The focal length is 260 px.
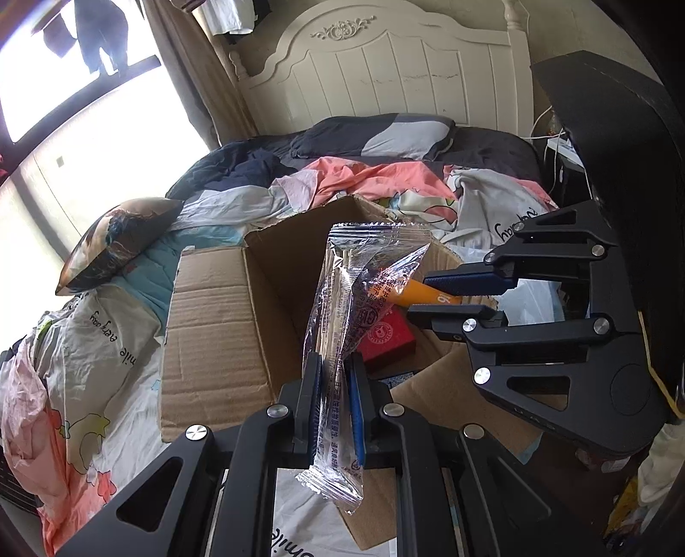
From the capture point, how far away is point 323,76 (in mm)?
928

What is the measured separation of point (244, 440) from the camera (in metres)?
0.063

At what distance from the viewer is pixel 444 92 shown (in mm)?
737

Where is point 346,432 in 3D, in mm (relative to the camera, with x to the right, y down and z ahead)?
(6, 58, 99)

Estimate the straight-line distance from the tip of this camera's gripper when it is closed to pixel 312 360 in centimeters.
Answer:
2.4

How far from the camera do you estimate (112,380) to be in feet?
1.285

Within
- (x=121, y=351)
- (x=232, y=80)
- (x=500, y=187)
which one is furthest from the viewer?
(x=232, y=80)

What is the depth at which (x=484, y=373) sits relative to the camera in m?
0.087

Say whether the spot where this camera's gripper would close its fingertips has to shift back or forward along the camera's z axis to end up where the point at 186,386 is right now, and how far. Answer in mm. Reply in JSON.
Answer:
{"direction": "forward", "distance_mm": 21}

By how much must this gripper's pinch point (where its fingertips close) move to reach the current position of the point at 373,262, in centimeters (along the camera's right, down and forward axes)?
(2.0, -5.0, -0.8)

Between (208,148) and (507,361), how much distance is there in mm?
1550

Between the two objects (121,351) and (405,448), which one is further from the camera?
(121,351)

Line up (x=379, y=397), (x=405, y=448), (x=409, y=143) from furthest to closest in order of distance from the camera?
(x=409, y=143)
(x=379, y=397)
(x=405, y=448)

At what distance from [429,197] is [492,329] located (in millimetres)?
407

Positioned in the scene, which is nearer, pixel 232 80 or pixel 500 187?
pixel 500 187

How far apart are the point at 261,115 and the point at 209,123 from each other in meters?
0.340

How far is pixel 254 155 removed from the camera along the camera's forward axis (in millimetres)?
725

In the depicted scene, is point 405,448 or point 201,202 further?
point 201,202

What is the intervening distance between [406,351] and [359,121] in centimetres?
95.0

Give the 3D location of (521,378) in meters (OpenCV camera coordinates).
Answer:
(0.069, 0.031, 0.075)

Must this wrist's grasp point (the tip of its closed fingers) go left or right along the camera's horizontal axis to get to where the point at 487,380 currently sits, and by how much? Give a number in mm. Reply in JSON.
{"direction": "right", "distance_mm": 59}

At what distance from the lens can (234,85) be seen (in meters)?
1.103

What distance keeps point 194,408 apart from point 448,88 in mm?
1167

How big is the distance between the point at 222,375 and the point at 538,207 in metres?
0.506

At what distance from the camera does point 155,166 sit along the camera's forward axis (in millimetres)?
1031

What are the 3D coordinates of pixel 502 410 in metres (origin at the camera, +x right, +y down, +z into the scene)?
(0.093, 0.064, 0.112)

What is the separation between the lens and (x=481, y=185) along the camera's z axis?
40.6cm
